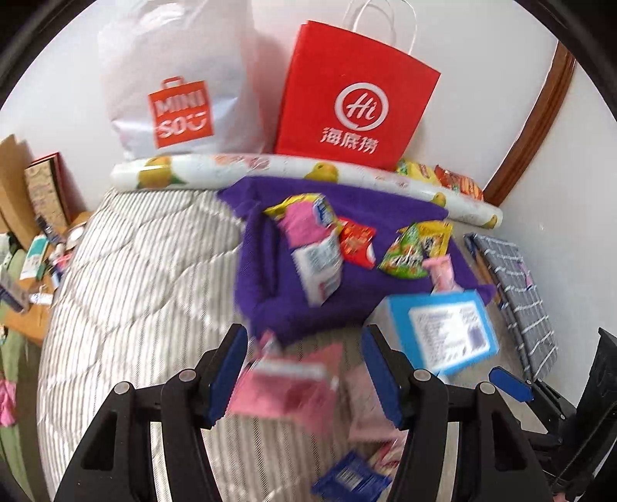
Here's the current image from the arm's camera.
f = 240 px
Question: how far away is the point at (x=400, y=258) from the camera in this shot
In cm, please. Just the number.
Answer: 28.4

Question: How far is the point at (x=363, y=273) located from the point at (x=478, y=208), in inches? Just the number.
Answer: 15.9

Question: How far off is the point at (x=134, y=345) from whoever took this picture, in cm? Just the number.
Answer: 17.6

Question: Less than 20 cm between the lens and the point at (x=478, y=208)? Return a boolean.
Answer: false

